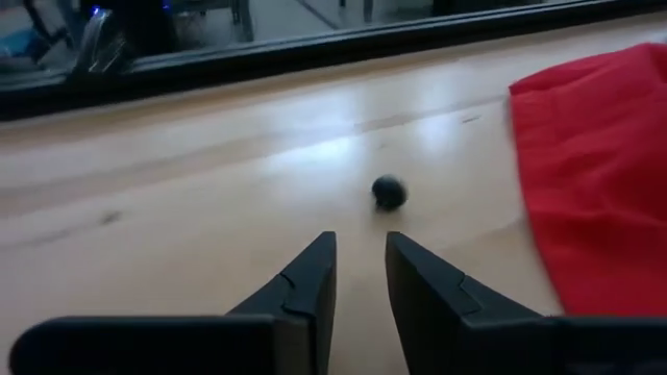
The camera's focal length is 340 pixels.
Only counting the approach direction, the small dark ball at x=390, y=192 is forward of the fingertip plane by 4 cm.
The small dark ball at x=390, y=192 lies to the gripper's right.
